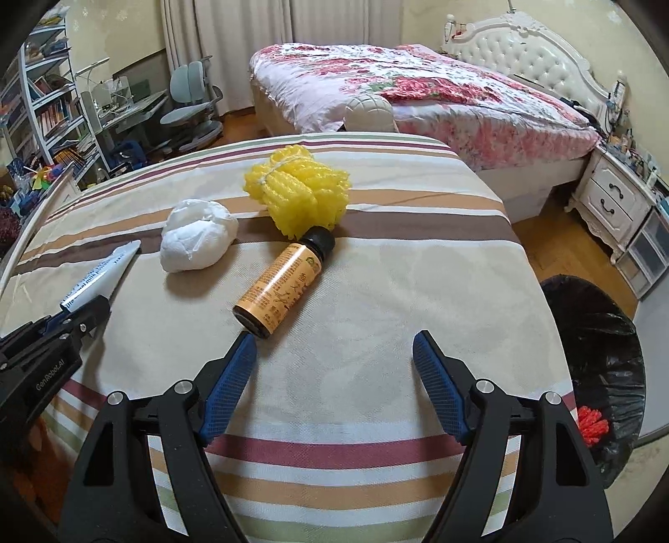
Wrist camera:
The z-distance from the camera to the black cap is 14.5 cm.
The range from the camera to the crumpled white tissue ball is 13.7 cm.
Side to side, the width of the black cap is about 1.9 cm.
